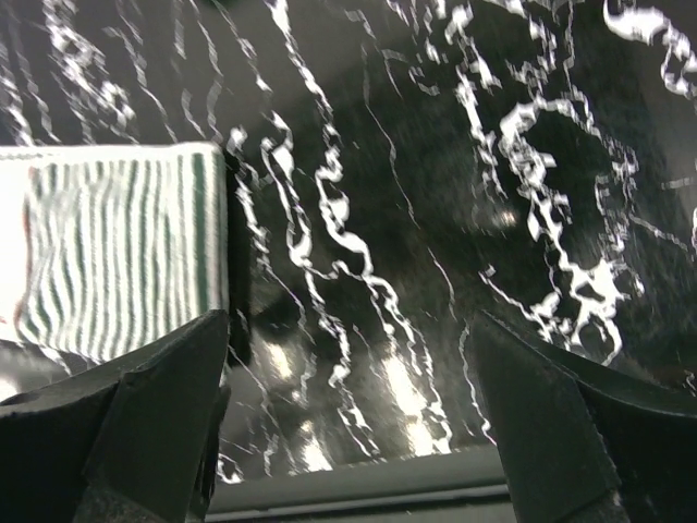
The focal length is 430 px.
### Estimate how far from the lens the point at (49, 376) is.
~19 inches

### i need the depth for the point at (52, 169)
~17 inches

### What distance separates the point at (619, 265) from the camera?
~10 inches

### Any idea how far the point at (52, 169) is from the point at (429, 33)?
~16 inches

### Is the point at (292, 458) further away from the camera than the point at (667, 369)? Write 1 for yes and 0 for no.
1

